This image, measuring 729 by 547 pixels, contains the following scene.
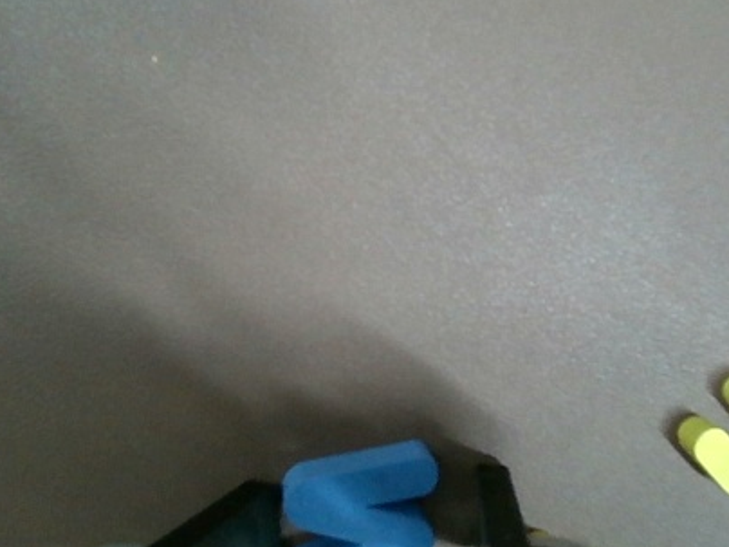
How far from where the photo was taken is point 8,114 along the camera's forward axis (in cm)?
12.6

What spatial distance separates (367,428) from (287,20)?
82mm

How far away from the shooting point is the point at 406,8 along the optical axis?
0.427 ft

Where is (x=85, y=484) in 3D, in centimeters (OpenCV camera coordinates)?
(-5.5, 4.1, 14.2)

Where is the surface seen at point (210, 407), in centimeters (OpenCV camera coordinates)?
(-3.0, 2.6, 14.2)

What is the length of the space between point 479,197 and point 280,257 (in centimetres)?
4.1

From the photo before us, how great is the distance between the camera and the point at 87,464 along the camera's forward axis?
14.1cm

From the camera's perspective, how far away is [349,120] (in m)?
0.133

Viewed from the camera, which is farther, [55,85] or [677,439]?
[677,439]

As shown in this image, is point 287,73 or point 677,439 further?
point 677,439

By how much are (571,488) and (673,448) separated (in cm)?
2.6

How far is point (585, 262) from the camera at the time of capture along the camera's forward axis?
0.145 metres

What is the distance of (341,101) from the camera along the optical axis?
0.132 meters

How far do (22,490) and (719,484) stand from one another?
151 millimetres

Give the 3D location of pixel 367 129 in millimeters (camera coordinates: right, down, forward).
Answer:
(1, -28, 134)

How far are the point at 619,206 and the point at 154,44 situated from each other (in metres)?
0.096

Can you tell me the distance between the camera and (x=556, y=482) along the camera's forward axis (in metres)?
0.155

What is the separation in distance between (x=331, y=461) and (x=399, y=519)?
18 millimetres

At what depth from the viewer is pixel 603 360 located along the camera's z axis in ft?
0.491

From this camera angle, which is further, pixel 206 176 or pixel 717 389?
pixel 717 389

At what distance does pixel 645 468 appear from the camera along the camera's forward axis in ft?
0.514
